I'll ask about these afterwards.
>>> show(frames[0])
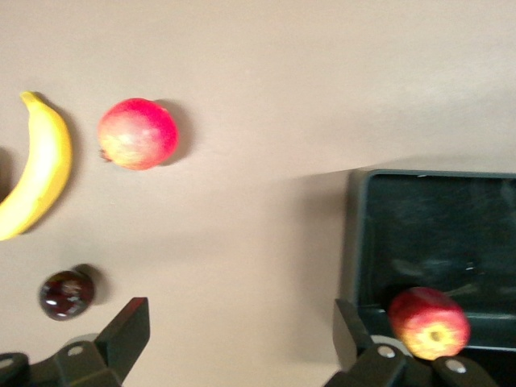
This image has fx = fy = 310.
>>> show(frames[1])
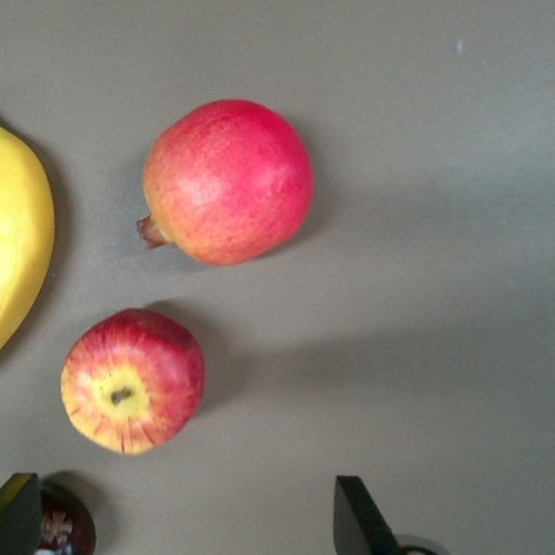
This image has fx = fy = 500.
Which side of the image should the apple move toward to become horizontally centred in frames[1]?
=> right
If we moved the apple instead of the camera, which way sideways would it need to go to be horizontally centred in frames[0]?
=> left
